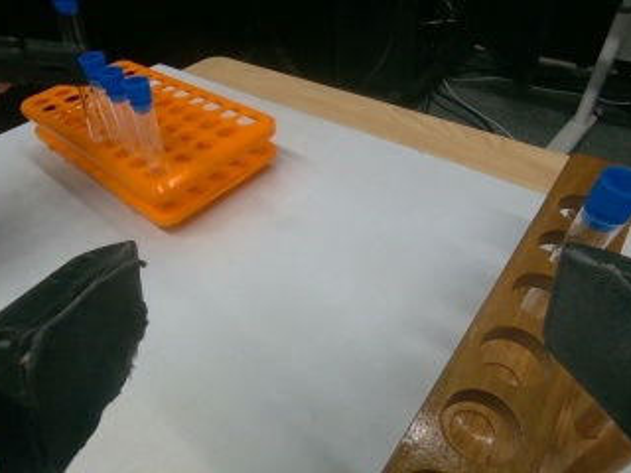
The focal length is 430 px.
depth of the surface at (279, 448)
[metres] Digits only. 0.209
Range to the wooden rack at (515, 395) (metres)? Digits only. 0.136
What's the distance to the surface at (357, 125) from the camera position (metres)? Digits only. 0.465
